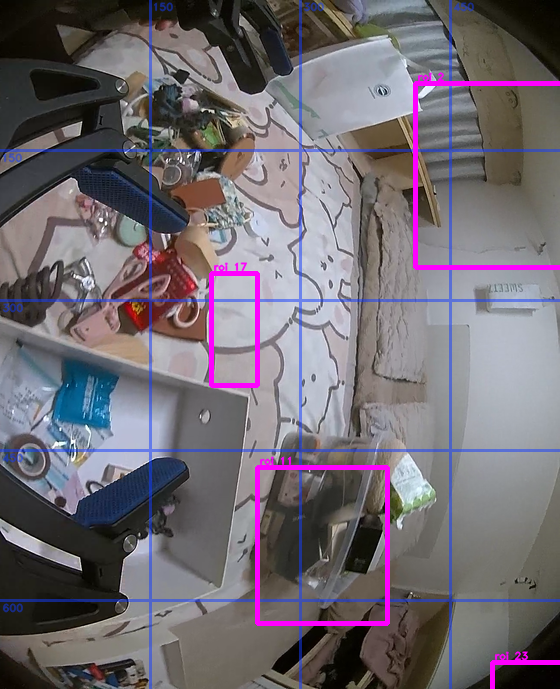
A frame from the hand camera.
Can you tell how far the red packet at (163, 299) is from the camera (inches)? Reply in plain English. I'd say 11.3 inches.
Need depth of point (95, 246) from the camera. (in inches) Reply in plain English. I'd say 9.9 inches.
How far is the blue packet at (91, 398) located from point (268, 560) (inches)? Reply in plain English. approx 19.0 inches
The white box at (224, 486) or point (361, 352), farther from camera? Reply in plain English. It's point (361, 352).
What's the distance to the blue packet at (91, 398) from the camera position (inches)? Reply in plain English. About 9.2 inches.
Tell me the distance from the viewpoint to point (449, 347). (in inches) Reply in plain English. Close to 40.2 inches.
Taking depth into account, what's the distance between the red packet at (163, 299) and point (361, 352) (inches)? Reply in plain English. That's roughly 28.1 inches.
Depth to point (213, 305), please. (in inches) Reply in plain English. Point (213, 305) sits about 15.6 inches away.
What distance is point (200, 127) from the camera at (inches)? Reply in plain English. 11.7 inches or so.
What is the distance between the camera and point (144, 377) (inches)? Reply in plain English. It's roughly 10.3 inches from the lens.
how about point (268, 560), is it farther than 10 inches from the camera Yes
